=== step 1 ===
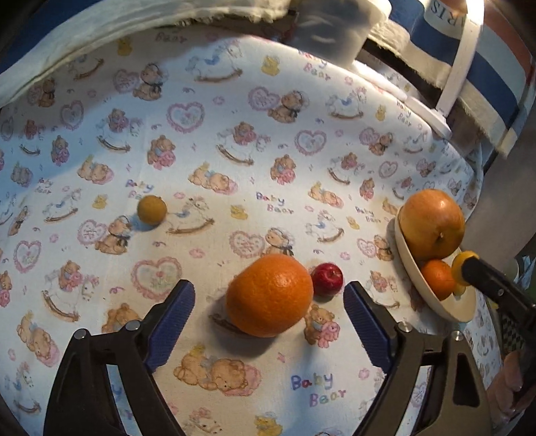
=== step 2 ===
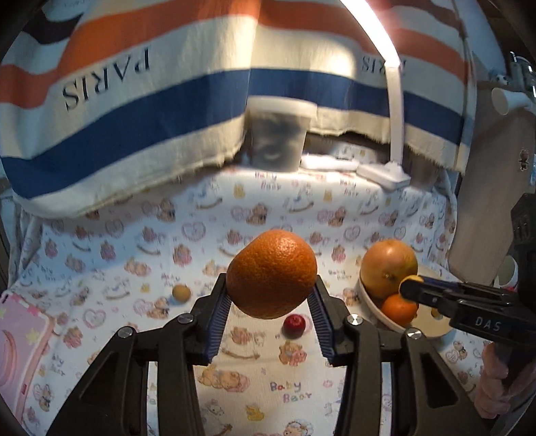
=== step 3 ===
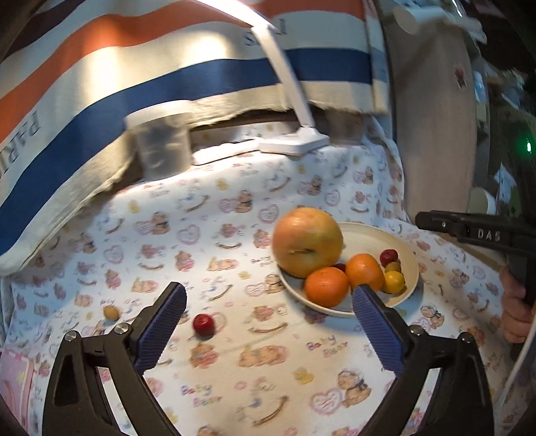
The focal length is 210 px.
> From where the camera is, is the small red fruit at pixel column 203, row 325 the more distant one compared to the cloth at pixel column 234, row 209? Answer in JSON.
{"value": false}
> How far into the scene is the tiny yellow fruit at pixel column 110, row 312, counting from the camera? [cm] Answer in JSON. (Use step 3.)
{"value_cm": 20.2}
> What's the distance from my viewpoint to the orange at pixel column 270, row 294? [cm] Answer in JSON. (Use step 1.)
{"value_cm": 9.2}
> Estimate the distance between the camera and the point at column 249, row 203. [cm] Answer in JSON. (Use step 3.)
{"value_cm": 32.4}
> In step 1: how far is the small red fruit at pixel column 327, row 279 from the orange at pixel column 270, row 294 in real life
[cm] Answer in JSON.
{"value_cm": 6.6}
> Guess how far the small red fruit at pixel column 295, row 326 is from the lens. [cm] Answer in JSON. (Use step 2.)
{"value_cm": 21.0}
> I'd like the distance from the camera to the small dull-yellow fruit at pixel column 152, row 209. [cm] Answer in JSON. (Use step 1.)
{"value_cm": 13.7}
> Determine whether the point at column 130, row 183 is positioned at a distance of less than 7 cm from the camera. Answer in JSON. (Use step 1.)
{"value": false}
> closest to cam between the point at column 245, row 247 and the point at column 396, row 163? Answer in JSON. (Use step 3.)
{"value": "point at column 245, row 247"}
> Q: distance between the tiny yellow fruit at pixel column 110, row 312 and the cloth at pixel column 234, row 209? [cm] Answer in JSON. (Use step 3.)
{"value_cm": 24.2}
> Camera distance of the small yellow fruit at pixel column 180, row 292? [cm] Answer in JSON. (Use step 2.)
{"value_cm": 23.2}
